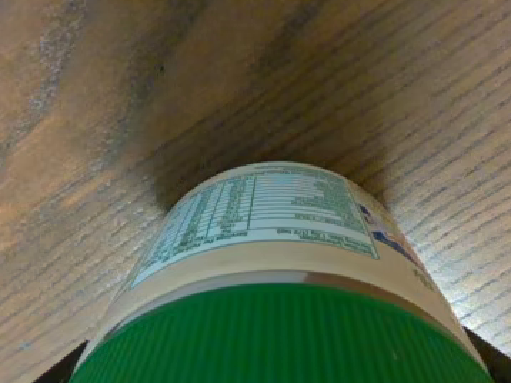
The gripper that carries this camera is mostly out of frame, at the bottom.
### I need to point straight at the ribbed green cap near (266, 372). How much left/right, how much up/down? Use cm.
0.1 cm to the right; 3.1 cm up

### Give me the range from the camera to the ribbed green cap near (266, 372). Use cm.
About 5.4 cm

